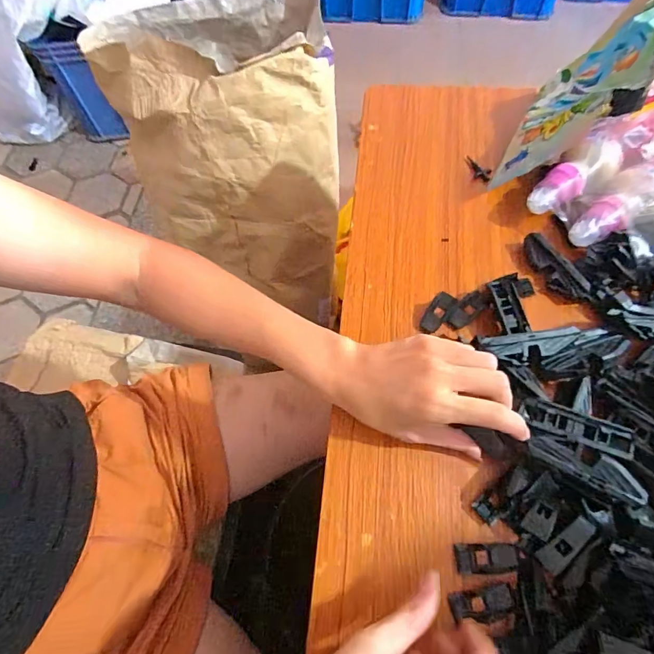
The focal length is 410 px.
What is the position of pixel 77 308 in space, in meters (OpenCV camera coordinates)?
(-0.675, -0.048, 1.116)

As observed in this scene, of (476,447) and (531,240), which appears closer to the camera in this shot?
(476,447)

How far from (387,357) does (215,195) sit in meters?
0.530

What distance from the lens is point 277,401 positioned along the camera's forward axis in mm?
502

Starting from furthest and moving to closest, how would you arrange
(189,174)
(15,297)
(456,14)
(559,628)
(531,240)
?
(456,14) → (15,297) → (189,174) → (531,240) → (559,628)

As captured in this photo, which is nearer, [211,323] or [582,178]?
[211,323]

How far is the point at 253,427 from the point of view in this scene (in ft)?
1.635

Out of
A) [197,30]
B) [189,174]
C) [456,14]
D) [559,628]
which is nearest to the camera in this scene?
[559,628]

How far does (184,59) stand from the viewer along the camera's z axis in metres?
0.607

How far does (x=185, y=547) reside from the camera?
0.459 metres

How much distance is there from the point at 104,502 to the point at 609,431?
436 mm

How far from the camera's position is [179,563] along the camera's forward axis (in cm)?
44.5

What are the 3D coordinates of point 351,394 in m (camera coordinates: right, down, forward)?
(0.017, 0.048, 0.287)

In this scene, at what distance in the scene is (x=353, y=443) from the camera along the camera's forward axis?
31.4 centimetres

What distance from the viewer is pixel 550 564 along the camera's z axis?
0.264 m

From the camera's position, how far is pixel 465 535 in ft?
0.919

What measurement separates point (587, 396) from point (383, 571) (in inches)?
7.74

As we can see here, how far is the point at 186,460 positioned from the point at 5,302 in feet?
3.266

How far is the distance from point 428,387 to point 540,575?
0.474 feet

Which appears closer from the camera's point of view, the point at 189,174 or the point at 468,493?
the point at 468,493

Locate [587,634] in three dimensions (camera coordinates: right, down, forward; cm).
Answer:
(15.6, 18.4, 24.0)

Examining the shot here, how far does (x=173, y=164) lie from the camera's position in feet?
2.212

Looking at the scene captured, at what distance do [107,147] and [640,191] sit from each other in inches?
61.97
